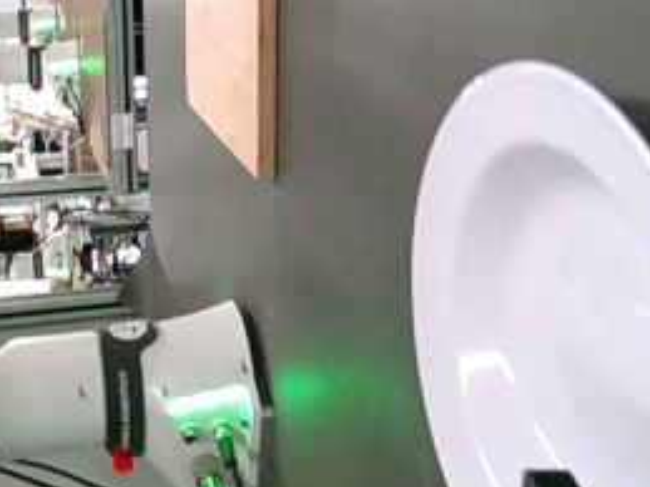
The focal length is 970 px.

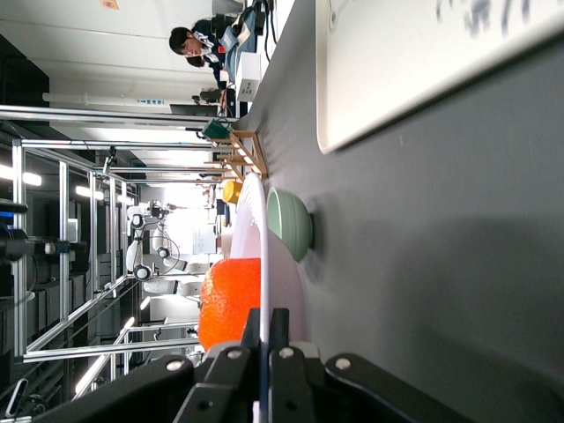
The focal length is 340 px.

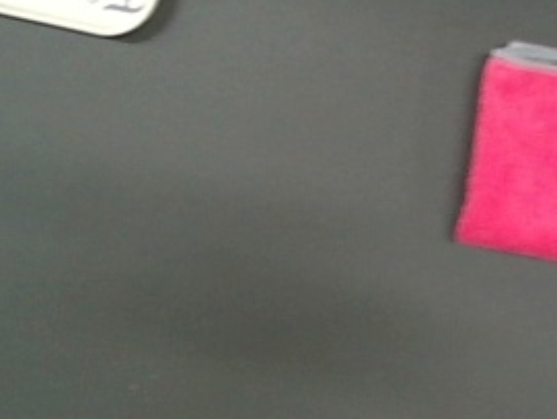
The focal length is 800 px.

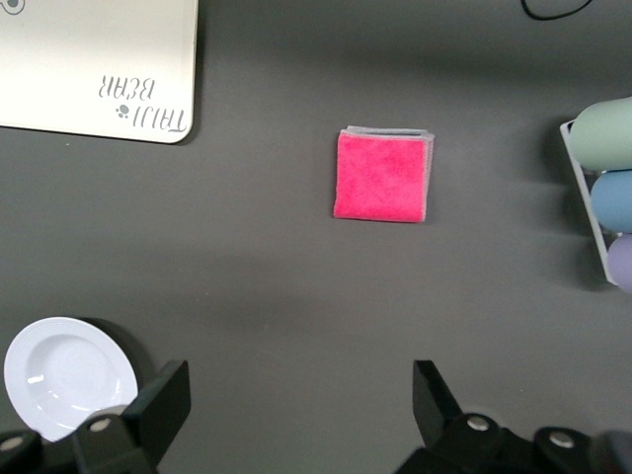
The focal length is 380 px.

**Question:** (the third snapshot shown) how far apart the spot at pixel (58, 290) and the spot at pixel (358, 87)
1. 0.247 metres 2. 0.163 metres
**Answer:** 1

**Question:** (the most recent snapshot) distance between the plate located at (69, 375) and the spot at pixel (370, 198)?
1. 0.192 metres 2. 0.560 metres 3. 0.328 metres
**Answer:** 2

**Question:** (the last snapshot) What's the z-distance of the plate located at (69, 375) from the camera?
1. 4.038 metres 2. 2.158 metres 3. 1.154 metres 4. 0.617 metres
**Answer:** 4

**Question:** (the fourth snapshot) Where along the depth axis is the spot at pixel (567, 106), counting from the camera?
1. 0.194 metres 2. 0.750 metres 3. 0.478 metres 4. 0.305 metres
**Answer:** 3

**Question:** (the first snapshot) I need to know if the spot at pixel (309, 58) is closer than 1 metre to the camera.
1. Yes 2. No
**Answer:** 1

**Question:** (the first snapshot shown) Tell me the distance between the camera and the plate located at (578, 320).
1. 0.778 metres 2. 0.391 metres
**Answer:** 2

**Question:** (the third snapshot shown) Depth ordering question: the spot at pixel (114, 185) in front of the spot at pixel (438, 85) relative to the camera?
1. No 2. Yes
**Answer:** 1

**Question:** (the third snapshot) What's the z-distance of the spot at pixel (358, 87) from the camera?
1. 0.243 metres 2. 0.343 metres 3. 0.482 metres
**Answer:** 3

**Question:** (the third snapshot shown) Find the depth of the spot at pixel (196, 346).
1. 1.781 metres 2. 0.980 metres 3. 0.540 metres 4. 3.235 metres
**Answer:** 3

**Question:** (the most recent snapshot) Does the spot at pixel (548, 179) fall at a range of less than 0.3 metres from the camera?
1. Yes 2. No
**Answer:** 2

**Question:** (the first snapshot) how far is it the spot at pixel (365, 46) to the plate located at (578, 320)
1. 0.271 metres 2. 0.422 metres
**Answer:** 1

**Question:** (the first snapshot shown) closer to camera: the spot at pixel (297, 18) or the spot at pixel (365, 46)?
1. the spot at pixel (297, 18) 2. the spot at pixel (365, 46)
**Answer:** 2

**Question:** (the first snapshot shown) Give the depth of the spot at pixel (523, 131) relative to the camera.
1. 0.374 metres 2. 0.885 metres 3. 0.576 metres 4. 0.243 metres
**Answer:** 1

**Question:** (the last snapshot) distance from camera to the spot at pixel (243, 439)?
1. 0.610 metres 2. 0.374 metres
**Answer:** 1

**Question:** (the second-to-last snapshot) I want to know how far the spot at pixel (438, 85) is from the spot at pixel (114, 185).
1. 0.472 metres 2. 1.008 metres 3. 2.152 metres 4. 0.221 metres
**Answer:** 4

